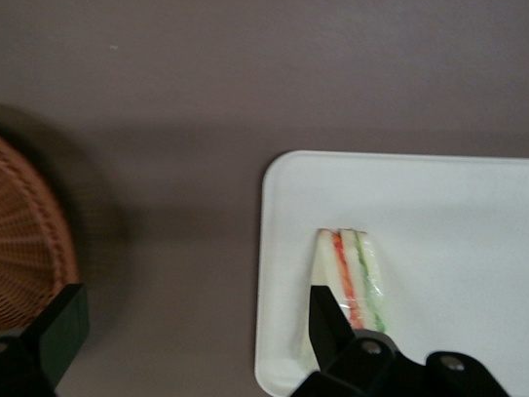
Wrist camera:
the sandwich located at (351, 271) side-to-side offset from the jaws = Right 0.124 metres
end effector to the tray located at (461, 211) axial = 0.176 metres
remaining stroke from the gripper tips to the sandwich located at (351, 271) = 0.171 metres
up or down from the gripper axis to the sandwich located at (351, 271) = Down
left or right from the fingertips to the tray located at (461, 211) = Right
